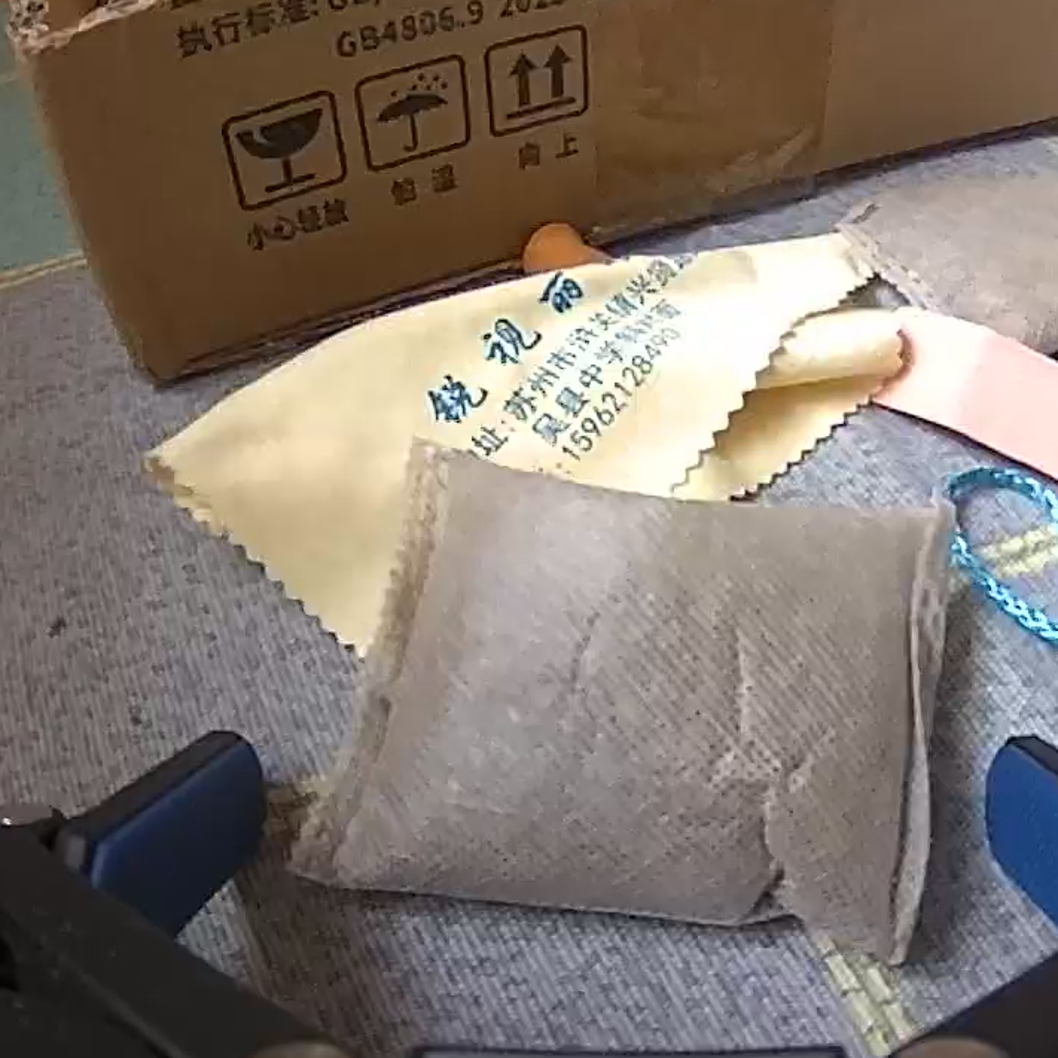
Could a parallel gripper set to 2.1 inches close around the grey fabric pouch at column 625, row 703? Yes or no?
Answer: no
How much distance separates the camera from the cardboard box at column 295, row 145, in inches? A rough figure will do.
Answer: 7 inches
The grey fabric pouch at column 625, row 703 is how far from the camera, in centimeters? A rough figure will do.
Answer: 13 centimeters
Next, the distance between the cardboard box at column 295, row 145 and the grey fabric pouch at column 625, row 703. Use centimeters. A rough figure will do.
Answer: 11 centimeters
